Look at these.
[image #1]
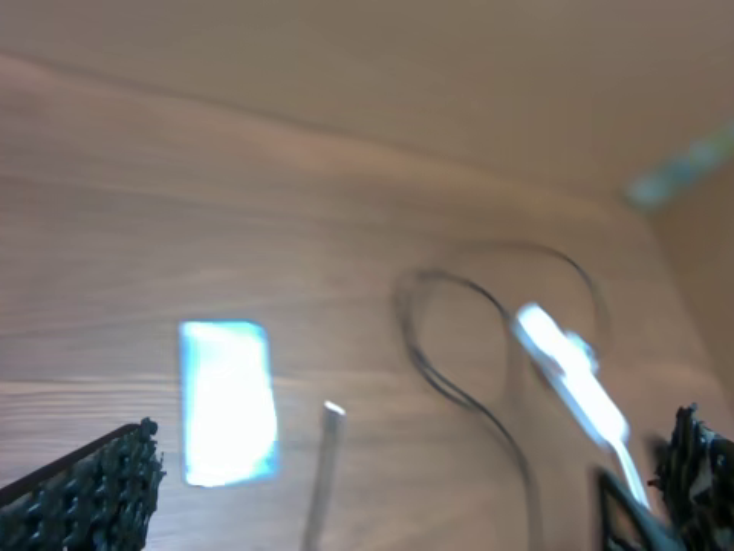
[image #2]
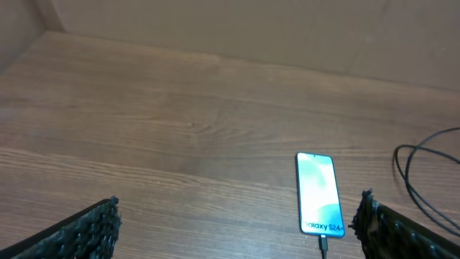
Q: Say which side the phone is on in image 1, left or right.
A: left
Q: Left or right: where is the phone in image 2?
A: right
